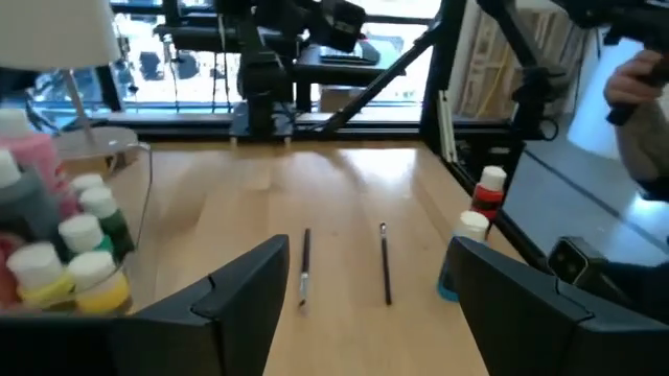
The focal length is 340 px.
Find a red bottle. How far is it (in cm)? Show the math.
Pixel: (488, 191)
Edge pixels: (473, 195), (501, 203)
Apparent span = √((501 - 473)² + (203 - 195)²) = 29 px
Actual span ≈ 3.5 cm
Distance from the camera = focal length × actual span / apparent span = 340 × 3.5 / 29 = 41.0 cm
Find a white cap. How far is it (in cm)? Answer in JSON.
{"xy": [79, 230], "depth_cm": 28.0}
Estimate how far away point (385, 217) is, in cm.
49.4
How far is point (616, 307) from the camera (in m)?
0.063
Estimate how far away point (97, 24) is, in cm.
47.5
